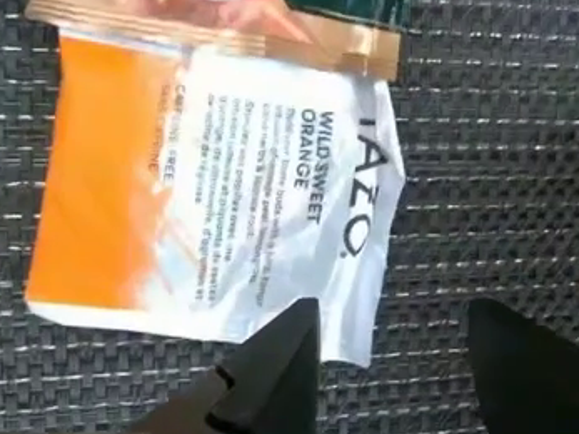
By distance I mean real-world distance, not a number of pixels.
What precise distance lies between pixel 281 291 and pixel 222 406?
2.36 inches

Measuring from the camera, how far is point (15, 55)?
0.405ft

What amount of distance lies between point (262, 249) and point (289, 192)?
14 millimetres

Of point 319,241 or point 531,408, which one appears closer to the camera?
point 531,408

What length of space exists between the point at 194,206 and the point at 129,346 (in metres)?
0.036

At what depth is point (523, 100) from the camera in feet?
0.435

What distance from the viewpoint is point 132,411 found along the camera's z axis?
12.7 cm

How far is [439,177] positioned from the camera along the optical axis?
13.1 cm

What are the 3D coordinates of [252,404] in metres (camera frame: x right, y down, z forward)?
(-0.004, 0.022, 0.064)

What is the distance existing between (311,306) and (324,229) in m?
0.029

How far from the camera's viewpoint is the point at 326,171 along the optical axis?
12.3cm

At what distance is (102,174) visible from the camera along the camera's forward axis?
0.398 feet

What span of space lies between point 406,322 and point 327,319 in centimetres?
2.1

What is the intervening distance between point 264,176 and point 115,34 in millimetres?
43

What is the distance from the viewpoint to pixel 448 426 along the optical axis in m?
0.133

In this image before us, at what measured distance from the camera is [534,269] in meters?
0.134

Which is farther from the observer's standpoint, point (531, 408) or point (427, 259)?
point (427, 259)

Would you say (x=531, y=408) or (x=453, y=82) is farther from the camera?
(x=453, y=82)

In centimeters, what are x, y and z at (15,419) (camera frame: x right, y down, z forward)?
(-6.0, 4.5, 12.5)

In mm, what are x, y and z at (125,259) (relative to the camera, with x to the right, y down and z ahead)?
(-35, 9, 122)

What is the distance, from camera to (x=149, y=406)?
12.7cm
